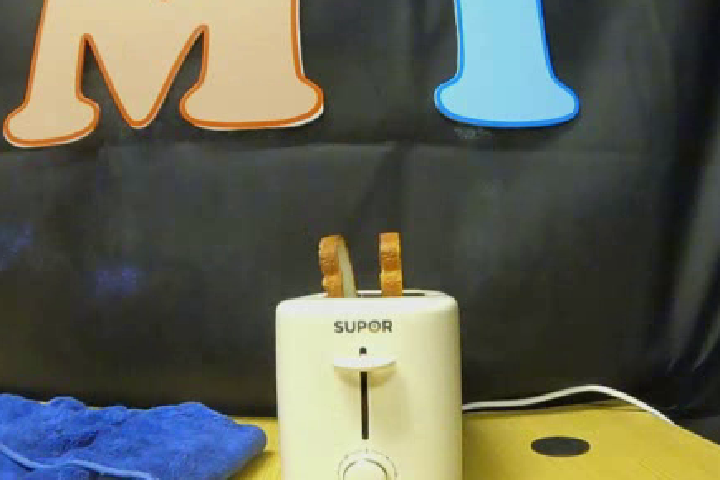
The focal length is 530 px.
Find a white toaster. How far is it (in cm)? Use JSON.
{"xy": [368, 346], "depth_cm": 33.6}
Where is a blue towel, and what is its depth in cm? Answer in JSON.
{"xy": [163, 451], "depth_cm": 36.3}
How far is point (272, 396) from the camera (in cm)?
59.4
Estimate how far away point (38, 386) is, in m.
0.563
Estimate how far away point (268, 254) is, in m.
0.563
